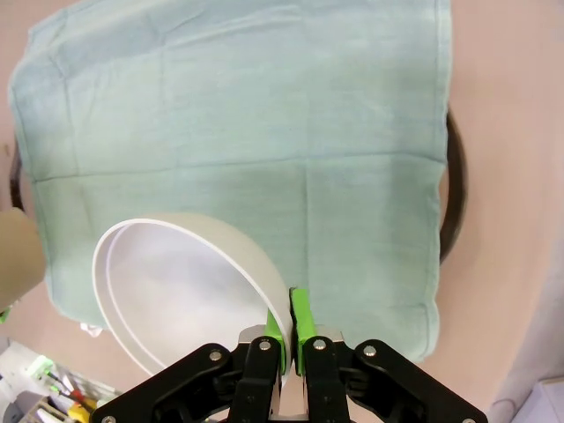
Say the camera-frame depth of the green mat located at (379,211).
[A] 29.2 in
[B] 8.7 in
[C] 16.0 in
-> [B] 8.7 in
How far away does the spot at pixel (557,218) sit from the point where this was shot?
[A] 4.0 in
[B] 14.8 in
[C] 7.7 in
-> [C] 7.7 in
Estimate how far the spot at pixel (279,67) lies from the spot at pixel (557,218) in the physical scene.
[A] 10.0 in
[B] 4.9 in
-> [A] 10.0 in
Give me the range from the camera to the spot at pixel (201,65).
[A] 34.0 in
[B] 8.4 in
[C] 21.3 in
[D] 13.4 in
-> [B] 8.4 in
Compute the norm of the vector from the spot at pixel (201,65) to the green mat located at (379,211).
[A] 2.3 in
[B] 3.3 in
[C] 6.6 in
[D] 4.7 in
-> [C] 6.6 in
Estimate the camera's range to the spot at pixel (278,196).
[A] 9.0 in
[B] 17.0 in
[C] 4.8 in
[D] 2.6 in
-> [A] 9.0 in
